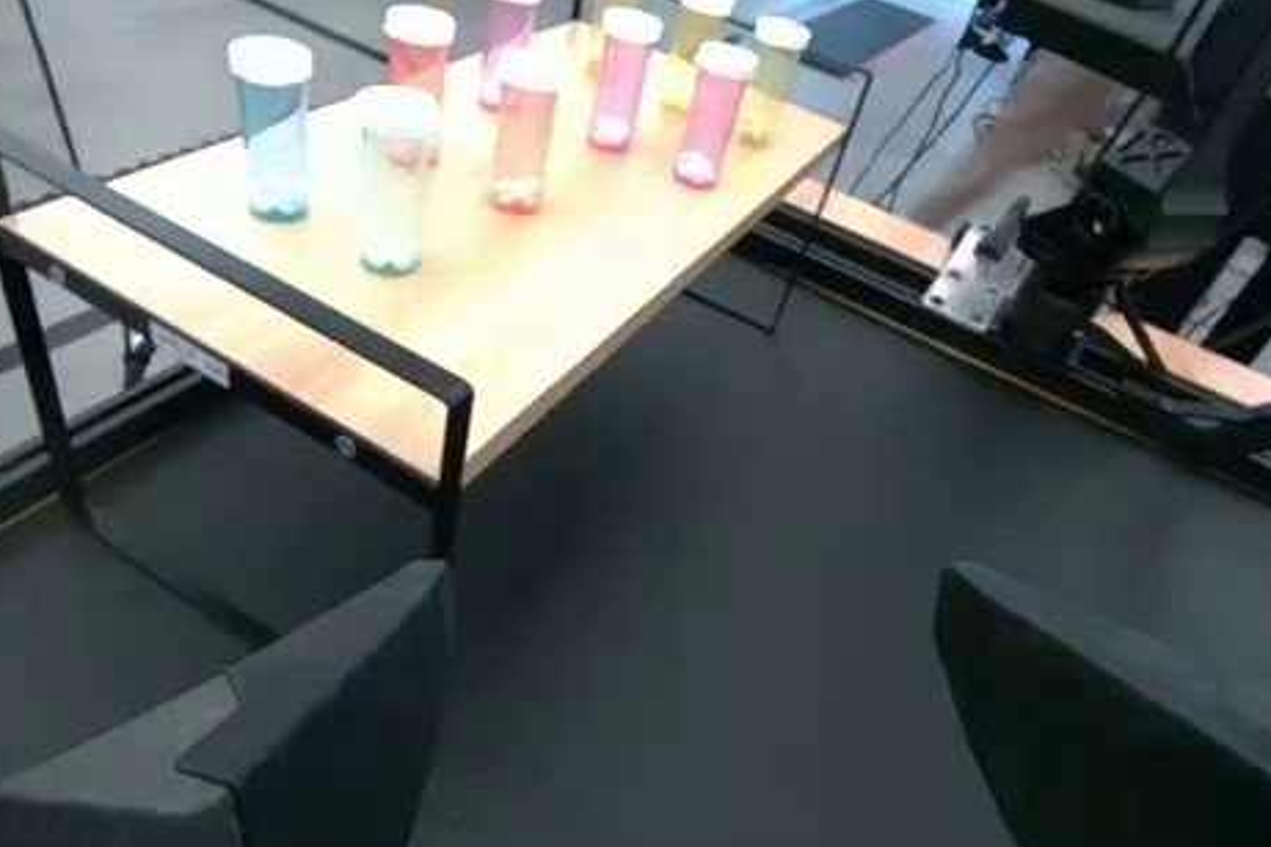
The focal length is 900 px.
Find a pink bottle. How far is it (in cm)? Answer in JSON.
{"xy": [723, 62], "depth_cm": 41.2}
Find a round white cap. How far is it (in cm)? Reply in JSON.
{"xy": [632, 23], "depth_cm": 41.7}
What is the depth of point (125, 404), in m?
0.44
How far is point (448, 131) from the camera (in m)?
0.44
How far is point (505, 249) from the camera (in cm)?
36.6
